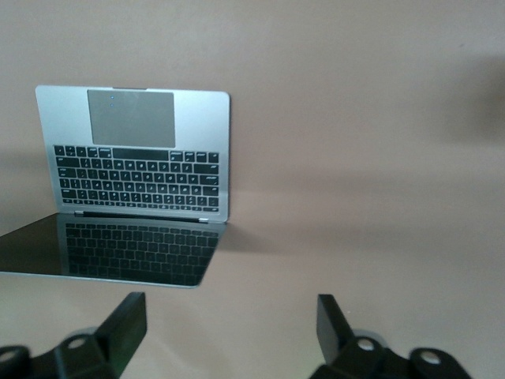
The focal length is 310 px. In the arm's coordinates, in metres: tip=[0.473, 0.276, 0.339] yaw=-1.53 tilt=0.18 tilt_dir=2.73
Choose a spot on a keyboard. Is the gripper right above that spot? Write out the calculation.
Keyboard: at (107, 177)
Where the gripper would land: (261, 170)
Offset right in the picture ~ -0.254 m
Offset up in the picture ~ -0.010 m
Picture right, in the arm's axes = (cos(yaw), sin(yaw)) = (cos(-1.53), sin(-1.53)) = (0.041, -0.999)
Picture up, in the arm's axes = (-sin(yaw), cos(yaw)) = (0.999, 0.041)
Move = offset right * picture right + offset up * picture up = -0.254 * (0.041, -0.999) + (-0.010) * (0.999, 0.041) = (-0.020, 0.253) m
Goal = tip + move = (0.473, 0.276) + (-0.020, 0.253) = (0.453, 0.529) m
Length of the move = sqrt((-0.020)**2 + 0.253**2) = 0.254 m
Lined up (within 0.02 m)? 0.254 >= 0.02, so no
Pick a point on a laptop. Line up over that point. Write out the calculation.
Laptop: at (137, 157)
Where the gripper would land: (261, 170)
Offset right in the picture ~ -0.198 m
Offset up in the picture ~ 0.023 m
Picture right, in the arm's axes = (cos(yaw), sin(yaw)) = (cos(-1.53), sin(-1.53)) = (0.041, -0.999)
Picture up, in the arm's axes = (-sin(yaw), cos(yaw)) = (0.999, 0.041)
Move = offset right * picture right + offset up * picture up = -0.198 * (0.041, -0.999) + 0.023 * (0.999, 0.041) = (0.015, 0.199) m
Goal = tip + move = (0.473, 0.276) + (0.015, 0.199) = (0.488, 0.475) m
Length of the move = sqrt(0.015**2 + 0.199**2) = 0.200 m
Lined up to begin with (within 0.02 m)? 0.200 >= 0.02, so no
